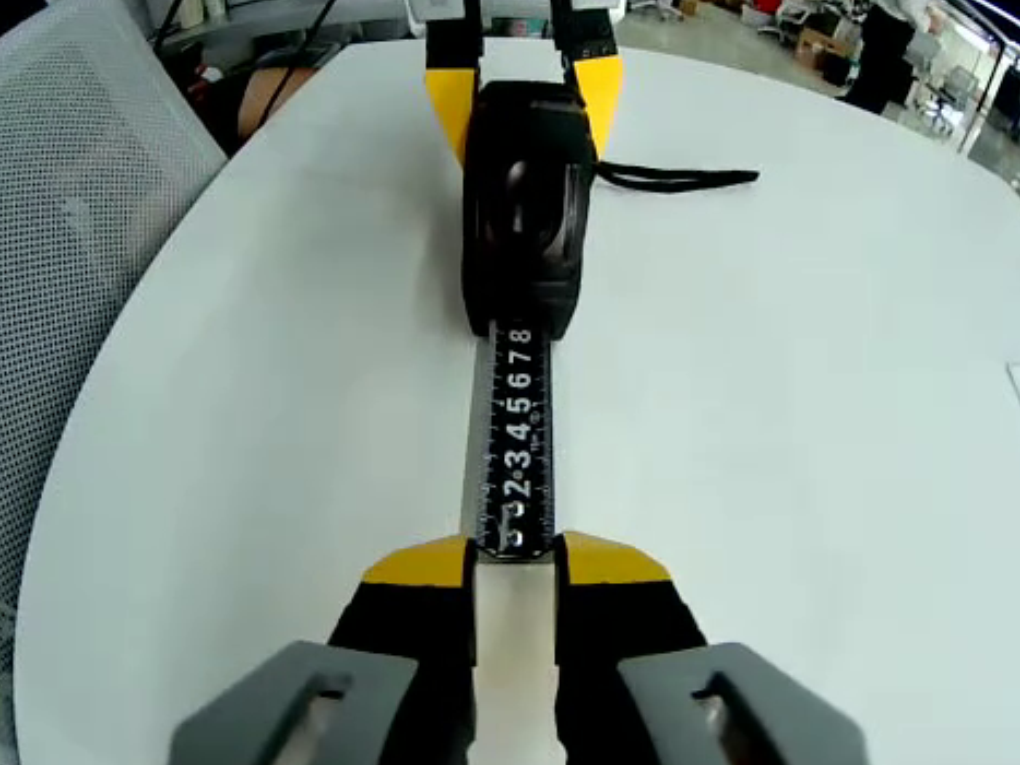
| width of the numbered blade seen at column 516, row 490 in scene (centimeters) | 2 |
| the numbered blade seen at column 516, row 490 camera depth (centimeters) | 13 |
